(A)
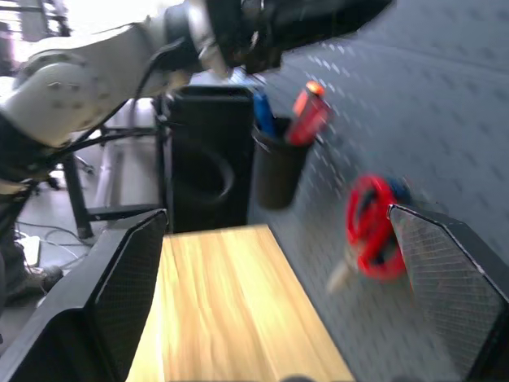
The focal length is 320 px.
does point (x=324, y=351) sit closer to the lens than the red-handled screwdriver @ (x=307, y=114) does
no
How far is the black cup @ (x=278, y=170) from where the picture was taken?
40.2 cm
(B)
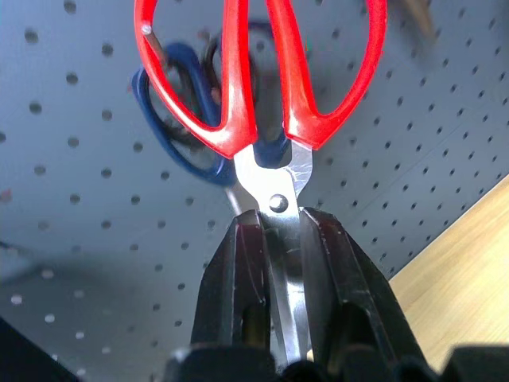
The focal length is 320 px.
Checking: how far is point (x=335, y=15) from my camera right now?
19.5 cm
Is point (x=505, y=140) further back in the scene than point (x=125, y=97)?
yes
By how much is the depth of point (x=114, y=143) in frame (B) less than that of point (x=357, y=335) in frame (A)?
21.5 cm
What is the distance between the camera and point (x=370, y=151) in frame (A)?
35.1 cm
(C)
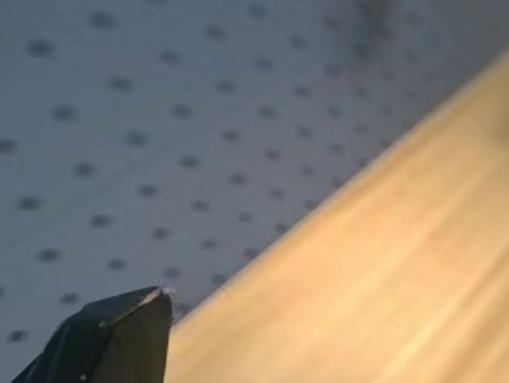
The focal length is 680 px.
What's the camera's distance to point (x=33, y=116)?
23.3 cm
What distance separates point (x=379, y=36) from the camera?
35.9 cm
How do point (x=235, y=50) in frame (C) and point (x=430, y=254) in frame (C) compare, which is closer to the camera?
point (x=235, y=50) in frame (C)
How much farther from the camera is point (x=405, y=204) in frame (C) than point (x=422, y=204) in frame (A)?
8.4 cm
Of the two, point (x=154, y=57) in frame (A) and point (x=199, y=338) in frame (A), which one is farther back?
point (x=199, y=338) in frame (A)
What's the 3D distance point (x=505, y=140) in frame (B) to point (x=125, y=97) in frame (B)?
33.4 cm
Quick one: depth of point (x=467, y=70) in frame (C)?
45.0 cm
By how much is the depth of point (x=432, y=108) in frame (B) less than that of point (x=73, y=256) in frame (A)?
107.4 cm
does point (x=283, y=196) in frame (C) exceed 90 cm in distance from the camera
no
